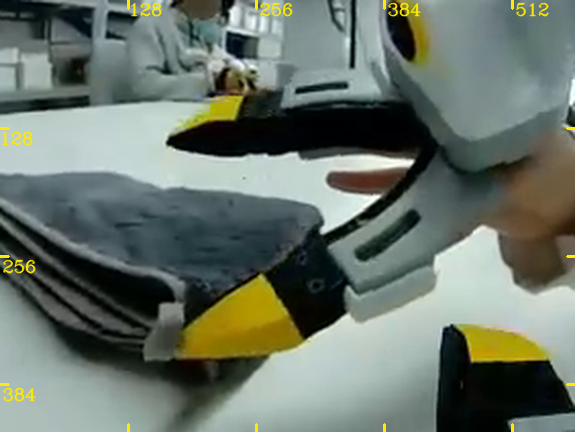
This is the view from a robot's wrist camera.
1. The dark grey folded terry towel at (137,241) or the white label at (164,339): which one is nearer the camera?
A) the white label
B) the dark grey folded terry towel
A) the white label
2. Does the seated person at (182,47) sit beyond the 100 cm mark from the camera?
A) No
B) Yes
B) Yes
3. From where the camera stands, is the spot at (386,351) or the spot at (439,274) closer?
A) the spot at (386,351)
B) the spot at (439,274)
A) the spot at (386,351)
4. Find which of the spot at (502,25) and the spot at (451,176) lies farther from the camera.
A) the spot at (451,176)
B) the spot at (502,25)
A) the spot at (451,176)
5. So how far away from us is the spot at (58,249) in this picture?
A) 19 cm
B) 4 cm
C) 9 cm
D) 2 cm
A) 19 cm
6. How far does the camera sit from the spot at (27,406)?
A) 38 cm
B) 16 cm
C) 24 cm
B) 16 cm
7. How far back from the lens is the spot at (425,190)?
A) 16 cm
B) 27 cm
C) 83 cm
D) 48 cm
A) 16 cm
